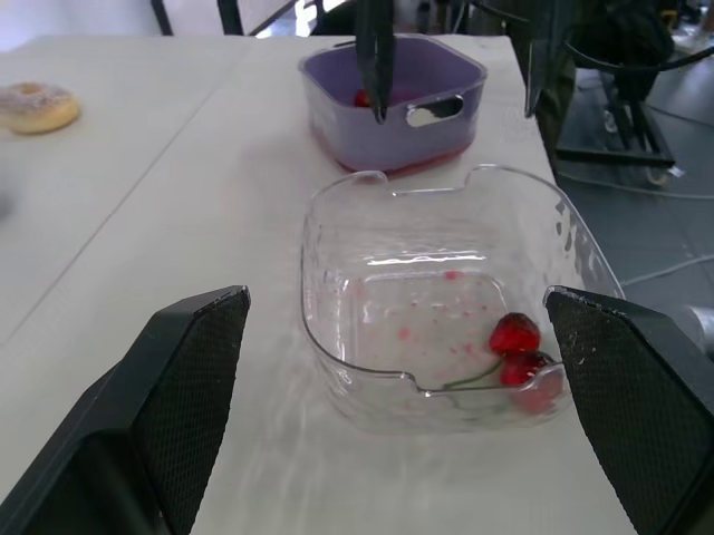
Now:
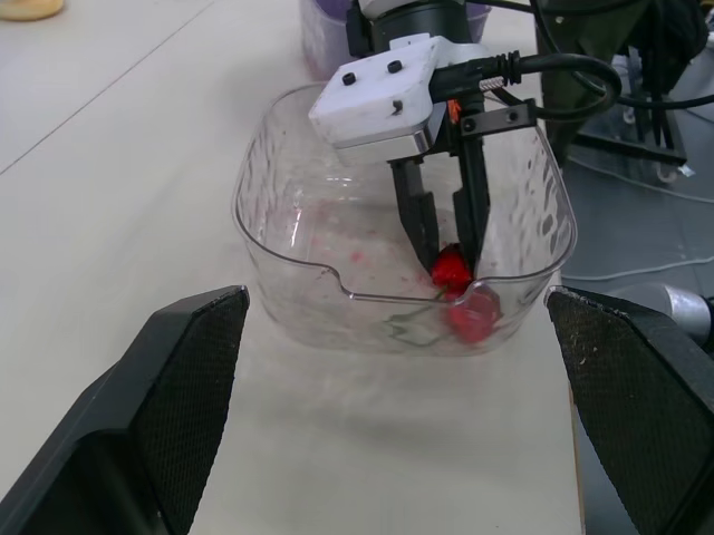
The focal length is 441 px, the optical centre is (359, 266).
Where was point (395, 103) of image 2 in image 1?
moved
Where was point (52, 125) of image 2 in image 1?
[88, 234]
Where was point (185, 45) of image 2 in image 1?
[197, 135]
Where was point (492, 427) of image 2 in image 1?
[572, 496]
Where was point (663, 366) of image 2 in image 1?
on the gripper
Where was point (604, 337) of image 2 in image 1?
on the gripper
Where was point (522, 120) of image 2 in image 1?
moved
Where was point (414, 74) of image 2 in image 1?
moved
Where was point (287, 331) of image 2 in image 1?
[354, 422]
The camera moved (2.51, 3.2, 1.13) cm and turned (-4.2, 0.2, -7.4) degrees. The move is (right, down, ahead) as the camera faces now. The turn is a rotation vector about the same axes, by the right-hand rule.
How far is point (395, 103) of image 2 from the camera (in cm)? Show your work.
Match in image 1: it moved, so can't triangulate
Depth ~ 14.6 cm
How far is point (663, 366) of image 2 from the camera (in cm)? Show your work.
Match in image 1: it moves with the camera, so can't triangulate
Depth ~ 6.5 cm
